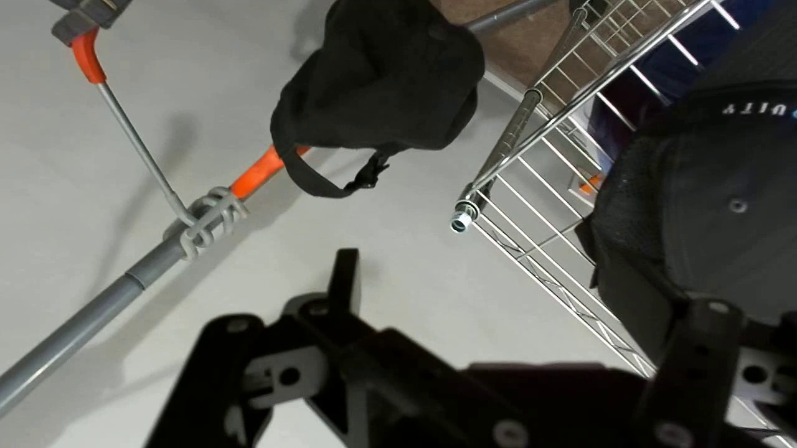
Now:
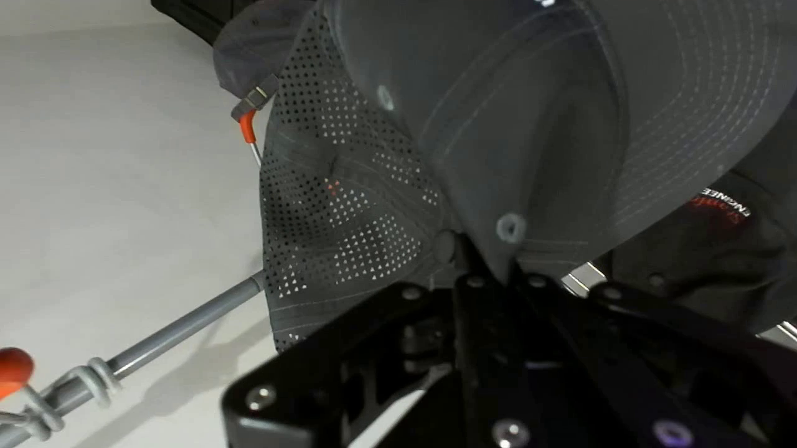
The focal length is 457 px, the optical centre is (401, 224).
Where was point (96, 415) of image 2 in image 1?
out of view
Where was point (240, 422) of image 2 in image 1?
on the gripper
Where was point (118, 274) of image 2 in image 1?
out of view
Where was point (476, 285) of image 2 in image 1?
on the gripper
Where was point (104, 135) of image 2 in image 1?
out of view
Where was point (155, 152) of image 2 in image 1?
out of view
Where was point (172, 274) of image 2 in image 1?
out of view
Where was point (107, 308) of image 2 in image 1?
out of view
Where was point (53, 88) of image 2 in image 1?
out of view
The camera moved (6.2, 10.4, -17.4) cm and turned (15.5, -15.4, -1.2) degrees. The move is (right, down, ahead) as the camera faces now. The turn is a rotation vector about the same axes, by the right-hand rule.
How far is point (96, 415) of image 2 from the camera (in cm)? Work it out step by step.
In image 1: out of view, so can't triangulate
Estimated depth ≈ 63.1 cm
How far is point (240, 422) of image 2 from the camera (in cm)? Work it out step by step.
In image 1: it moves with the camera, so can't triangulate
Estimated depth ≈ 8.0 cm
